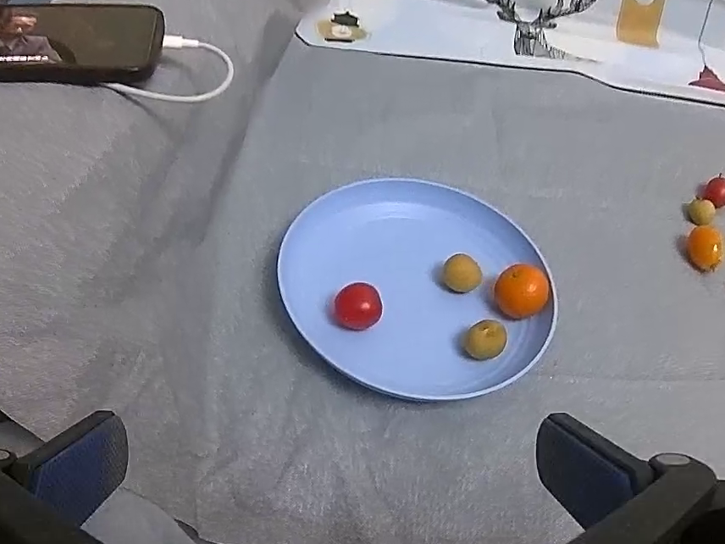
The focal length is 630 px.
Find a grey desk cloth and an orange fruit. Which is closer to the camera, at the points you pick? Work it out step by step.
Grey desk cloth: pixel (74, 252), depth: about 27.6 cm
Orange fruit: pixel (521, 290), depth: about 41.6 cm
Compare the depths: 27.6 < 41.6
Closer: grey desk cloth
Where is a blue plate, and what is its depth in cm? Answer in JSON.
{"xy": [389, 232], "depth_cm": 47.0}
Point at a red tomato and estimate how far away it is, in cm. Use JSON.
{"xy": [356, 301], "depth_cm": 40.2}
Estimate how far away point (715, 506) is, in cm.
8.0
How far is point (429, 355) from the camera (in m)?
0.40
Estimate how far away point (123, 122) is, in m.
0.32
